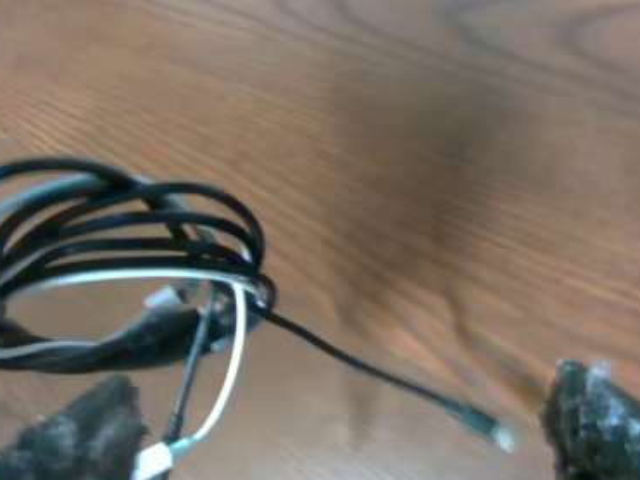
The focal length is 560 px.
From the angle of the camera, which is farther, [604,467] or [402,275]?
[402,275]

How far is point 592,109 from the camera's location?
1.127ft

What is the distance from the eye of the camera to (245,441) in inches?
13.99

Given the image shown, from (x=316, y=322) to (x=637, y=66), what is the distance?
260 mm

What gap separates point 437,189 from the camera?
1.210 ft

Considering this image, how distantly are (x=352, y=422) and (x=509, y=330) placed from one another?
10.5cm

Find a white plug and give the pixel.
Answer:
(157, 468)

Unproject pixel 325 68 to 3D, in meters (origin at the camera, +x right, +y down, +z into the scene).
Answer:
(0.005, -0.142, 0.460)

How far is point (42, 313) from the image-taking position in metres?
0.49

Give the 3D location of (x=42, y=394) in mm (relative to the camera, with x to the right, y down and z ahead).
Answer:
(-220, 122, 448)

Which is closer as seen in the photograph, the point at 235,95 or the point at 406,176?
the point at 406,176

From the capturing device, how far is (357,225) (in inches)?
15.10

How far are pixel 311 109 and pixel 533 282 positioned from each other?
22.3 centimetres

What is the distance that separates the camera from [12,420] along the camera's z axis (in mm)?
451

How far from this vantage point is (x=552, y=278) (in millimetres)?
314

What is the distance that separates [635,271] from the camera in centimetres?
29.7

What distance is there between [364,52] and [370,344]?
0.24 m

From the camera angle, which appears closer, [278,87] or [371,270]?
[371,270]
